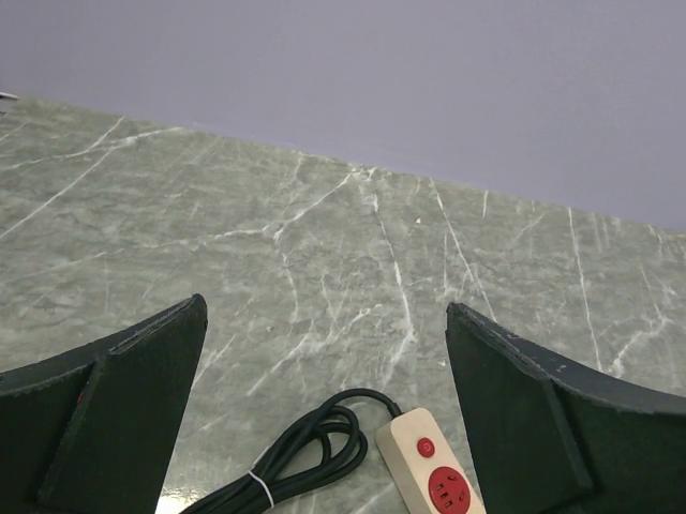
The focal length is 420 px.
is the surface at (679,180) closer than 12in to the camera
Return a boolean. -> False
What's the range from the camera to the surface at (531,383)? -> 3.2in.
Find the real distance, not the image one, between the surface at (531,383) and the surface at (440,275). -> 16.8in.
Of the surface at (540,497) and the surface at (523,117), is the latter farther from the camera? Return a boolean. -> True
